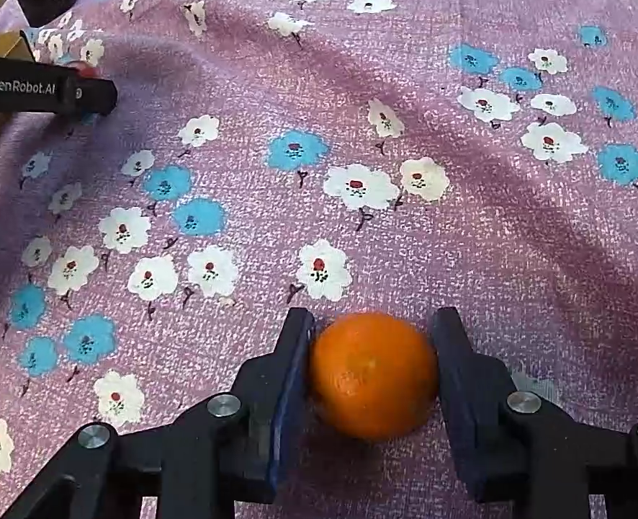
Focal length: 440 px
the orange at x=373, y=374 observed depth (mm) = 103
camera depth of the point at x=292, y=297 (mm) = 141
the point at x=358, y=445 depth estimate (mm) = 115
the point at x=99, y=125 camera distance (mm) = 210
z offset the point at x=421, y=186 from the point at x=625, y=258 (mm) = 52
depth to the point at x=325, y=102 (mm) = 182
camera range to the point at x=225, y=207 (mm) = 164
est. distance the point at x=99, y=125 to the orange at x=373, y=374 (mm) = 194
